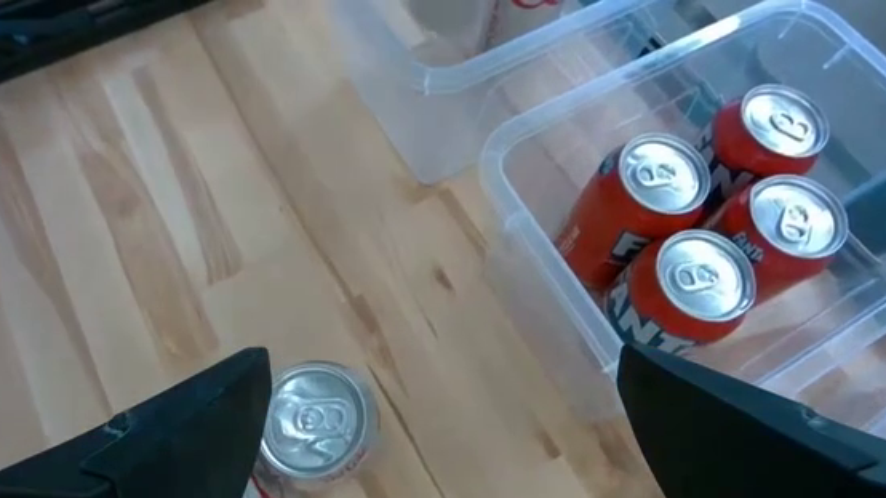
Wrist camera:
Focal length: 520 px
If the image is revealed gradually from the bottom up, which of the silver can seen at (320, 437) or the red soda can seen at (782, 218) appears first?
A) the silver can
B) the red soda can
A)

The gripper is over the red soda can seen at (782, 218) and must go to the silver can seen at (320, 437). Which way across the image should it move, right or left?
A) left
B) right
A)

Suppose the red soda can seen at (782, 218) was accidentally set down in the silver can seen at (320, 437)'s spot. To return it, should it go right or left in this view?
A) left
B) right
B)

